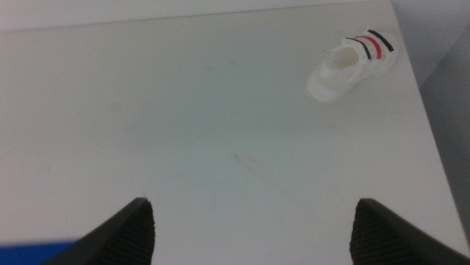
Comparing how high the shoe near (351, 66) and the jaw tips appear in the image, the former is higher.
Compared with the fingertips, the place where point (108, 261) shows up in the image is lower.
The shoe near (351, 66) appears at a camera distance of 40.0 centimetres.
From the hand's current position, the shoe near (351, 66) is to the right.
